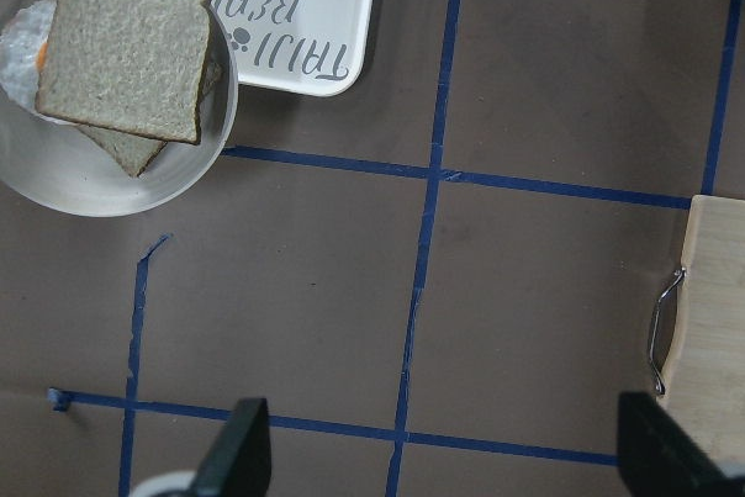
(1) move needed by the fingertips to reach the fried egg @ x=22, y=37, gripper frame
I need it in m.
Solution: Left by 0.264 metres, up by 0.142 metres and forward by 0.239 metres.
(2) Work out how the tool tip must move in its own frame to touch the bread @ x=130, y=35. I need it in m.
Solution: Left by 0.184 metres, up by 0.141 metres and forward by 0.225 metres.
